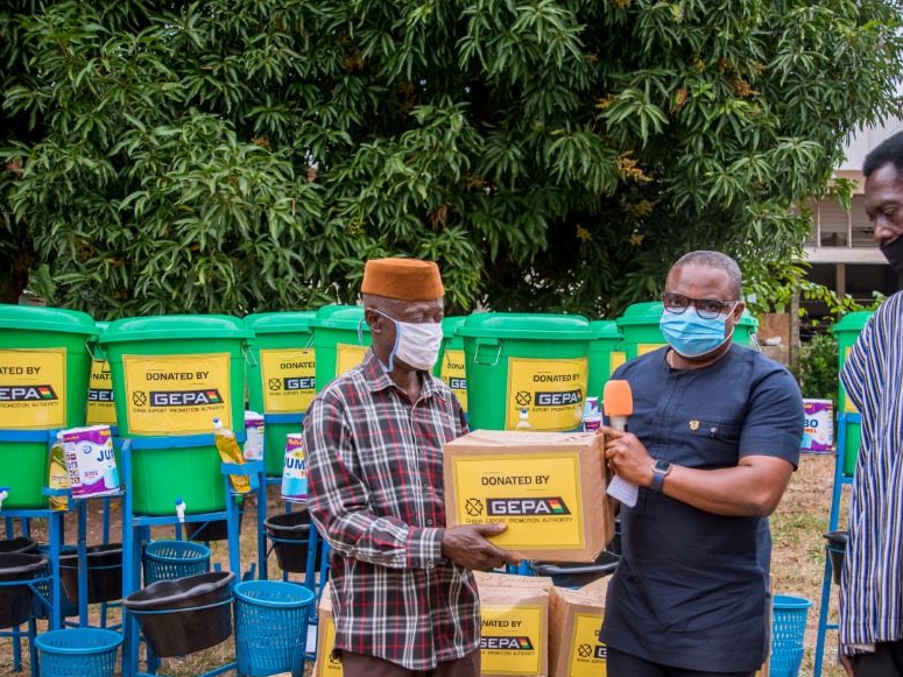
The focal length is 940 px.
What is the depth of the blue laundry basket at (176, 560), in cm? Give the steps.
Edge pixels: (142, 564), (210, 550)
Real size ≈ 35.4 cm
Size in the image = √((210 − 142)² + (564 − 550)²) = 69 px
Distance from the camera = focal length × real size / size in the image = 940 × 35.4 / 69 = 482.3 cm
